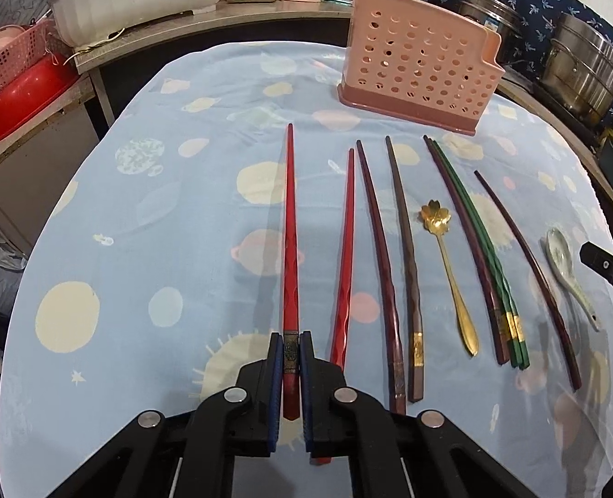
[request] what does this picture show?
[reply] A black gripper over a table with a light blue patterned cloth, where chopsticks and spoons are spread out in front of a pink perforated holder.
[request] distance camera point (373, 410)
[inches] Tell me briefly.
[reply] The range from the camera to point (373, 410) is 2.7 inches.
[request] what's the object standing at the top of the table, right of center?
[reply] It's a pink holder with small holes in its sides.
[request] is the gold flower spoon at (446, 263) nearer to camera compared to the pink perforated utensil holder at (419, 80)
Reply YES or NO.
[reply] YES
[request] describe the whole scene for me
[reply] A table with a light blue patterned cloth has red, brown and green chopsticks laid out on it, along with a gold flower-shaped spoon and a pale spoon. A pink perforated holder stands at the back of the table, and black gripper fingers reach in from the bottom. Around the table there are counters, with metal pots at the upper right and a red basin at the left.
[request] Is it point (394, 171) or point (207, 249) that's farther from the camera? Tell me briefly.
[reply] Given point (394, 171) and point (207, 249), the farther one from the lens is point (394, 171).
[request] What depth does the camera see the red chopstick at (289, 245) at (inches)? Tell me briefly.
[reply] The red chopstick at (289, 245) is at a depth of 6.7 inches.
